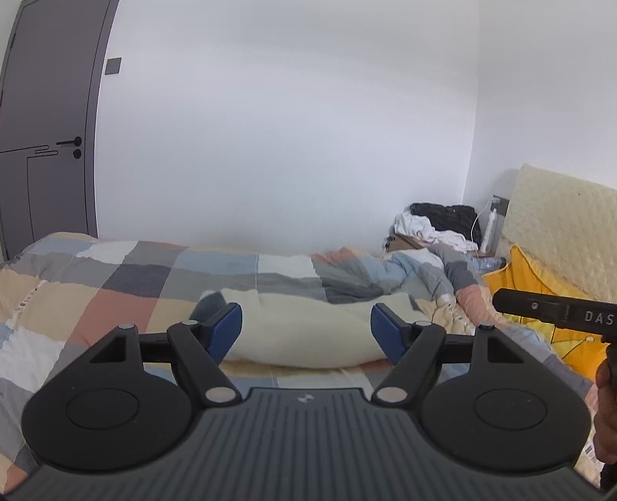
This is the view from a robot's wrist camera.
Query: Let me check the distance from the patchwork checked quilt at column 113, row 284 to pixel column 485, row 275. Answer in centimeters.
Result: The distance is about 119.8 centimeters.
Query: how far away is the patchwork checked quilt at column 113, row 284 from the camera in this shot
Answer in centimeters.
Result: Close to 66.4 centimeters.
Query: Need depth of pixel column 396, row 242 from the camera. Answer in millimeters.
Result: 1446 millimeters or so.
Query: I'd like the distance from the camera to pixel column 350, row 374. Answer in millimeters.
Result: It's 514 millimeters away.
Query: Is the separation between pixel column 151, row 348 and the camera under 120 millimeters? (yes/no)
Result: yes
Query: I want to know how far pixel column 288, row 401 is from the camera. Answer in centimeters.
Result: Its depth is about 5.9 centimeters.
